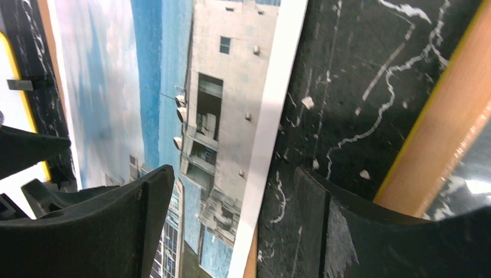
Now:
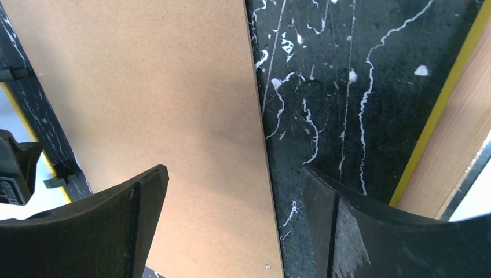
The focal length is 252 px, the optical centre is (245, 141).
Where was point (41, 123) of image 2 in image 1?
[47, 127]
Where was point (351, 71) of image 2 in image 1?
[314, 158]
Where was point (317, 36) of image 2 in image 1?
[291, 126]
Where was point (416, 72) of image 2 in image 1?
[359, 171]
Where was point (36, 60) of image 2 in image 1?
[57, 76]
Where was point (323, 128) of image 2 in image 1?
[289, 195]
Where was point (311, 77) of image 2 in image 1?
[284, 155]
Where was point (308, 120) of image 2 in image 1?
[278, 186]
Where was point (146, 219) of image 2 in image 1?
on the gripper
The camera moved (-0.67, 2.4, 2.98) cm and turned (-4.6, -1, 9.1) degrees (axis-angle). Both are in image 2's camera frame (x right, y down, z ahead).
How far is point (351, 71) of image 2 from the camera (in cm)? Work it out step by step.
Match in image 1: (314, 158)
Lens distortion: small
With the camera's turn undone = (314, 158) rotated by (4.6, 1, -9.1) degrees = (319, 126)
Shift in y = 126 - 71 = 55 px
Pixels from centre = 126 - 141 = -15 px
Depth = (focal length * move down - pixels from centre * move ahead) / shift = (252 * 2.4 - (-15) * 2.98) / 55 = (604.8 - (-44.7)) / 55 = 649.5 / 55 = 11.8 cm
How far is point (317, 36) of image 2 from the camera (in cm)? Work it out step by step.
Match in image 1: (291, 126)
Lens distortion: small
With the camera's turn undone = (291, 126) rotated by (4.6, 1, -9.1) degrees = (291, 98)
Shift in y = 98 - 36 = 62 px
Pixels from centre = 98 - 141 = -43 px
Depth = (focal length * move down - pixels from centre * move ahead) / shift = (252 * 2.4 - (-43) * 2.98) / 62 = (604.8 - (-128.14)) / 62 = 732.94 / 62 = 11.8 cm
